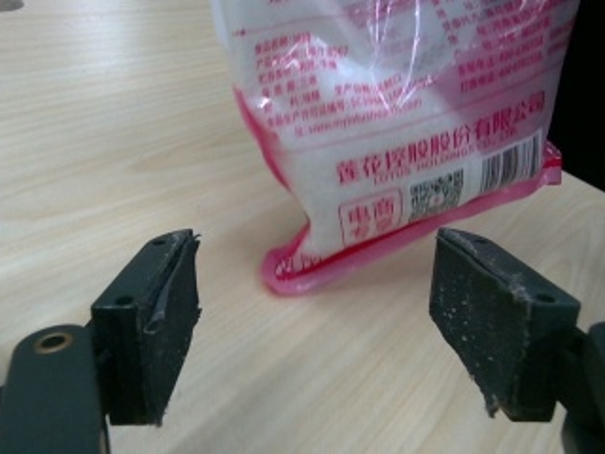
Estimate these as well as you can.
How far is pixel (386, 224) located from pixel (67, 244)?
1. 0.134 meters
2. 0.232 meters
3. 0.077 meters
1

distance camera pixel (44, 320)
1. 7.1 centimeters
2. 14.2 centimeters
2

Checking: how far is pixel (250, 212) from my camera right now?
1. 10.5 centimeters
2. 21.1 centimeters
2

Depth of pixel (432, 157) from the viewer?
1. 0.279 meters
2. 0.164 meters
2

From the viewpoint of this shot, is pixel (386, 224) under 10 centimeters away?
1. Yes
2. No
2

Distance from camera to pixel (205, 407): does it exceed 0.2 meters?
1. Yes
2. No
2

